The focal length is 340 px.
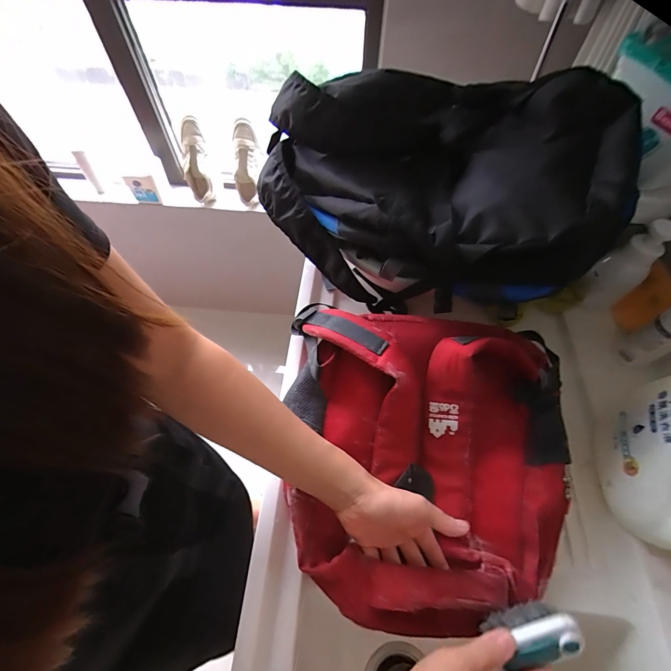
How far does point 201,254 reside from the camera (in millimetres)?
1345

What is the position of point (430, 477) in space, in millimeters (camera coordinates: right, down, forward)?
(116, 174, 416)

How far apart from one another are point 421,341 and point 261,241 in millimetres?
970

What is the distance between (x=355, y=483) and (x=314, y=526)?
8.6 cm

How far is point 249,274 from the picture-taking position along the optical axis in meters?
1.399

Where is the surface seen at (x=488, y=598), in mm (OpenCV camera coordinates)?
(162, 280, 361)

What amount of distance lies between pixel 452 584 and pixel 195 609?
0.465m

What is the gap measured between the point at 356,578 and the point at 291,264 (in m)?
1.100

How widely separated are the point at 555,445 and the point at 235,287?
1314 millimetres

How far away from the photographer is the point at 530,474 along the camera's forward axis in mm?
408

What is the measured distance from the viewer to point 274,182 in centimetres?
50.2

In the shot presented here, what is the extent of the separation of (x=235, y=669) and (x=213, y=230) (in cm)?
123.4

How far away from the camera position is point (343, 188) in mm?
441

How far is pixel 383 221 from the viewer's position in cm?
39.6

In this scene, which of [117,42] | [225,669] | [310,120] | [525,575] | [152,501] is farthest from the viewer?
[225,669]

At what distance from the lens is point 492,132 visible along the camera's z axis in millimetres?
487

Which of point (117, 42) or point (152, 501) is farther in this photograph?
point (117, 42)

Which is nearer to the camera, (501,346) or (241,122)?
(501,346)

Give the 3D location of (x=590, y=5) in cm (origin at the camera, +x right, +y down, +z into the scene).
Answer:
(39.8, -51.5, 52.9)

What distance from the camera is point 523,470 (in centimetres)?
41.0

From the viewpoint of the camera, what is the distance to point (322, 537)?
38.9cm

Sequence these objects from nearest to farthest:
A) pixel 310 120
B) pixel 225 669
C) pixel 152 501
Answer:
pixel 152 501
pixel 310 120
pixel 225 669

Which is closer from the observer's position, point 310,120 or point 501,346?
point 501,346
